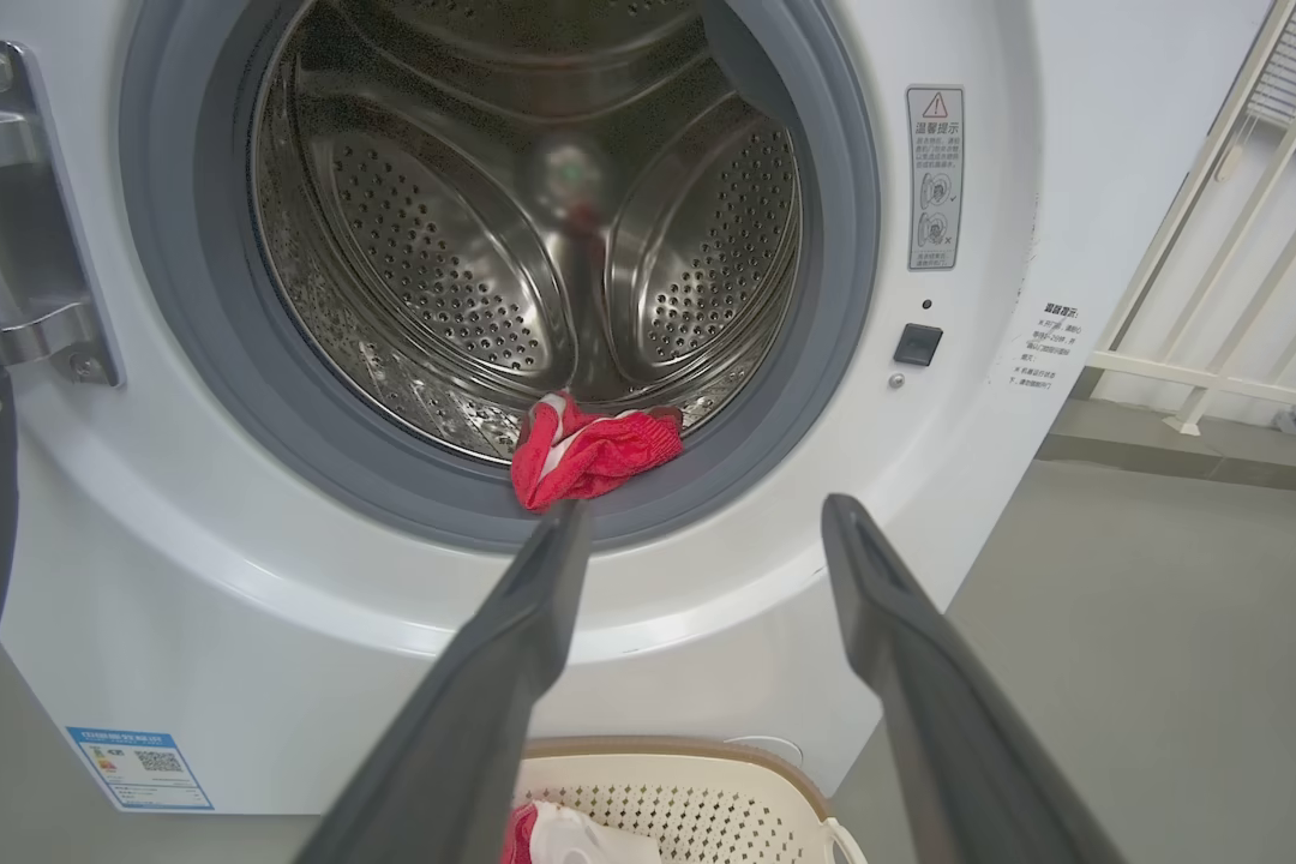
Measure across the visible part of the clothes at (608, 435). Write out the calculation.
Real span ~ 11.3 cm
Edge pixels: (511, 462), (678, 416)
Span in pixels = sqrt((678 - 511)**2 + (462 - 416)**2) = 173 px
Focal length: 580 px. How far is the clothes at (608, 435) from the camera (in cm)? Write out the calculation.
Depth = focal length * real span / span in pixels = 580 * 11.3 / 173 = 37.9 cm
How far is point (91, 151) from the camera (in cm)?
22.3
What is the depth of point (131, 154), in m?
0.23
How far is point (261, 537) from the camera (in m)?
0.33
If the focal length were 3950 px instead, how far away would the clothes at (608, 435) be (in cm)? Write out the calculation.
Depth = focal length * real span / span in pixels = 3950 * 11.3 / 173 = 258.0 cm
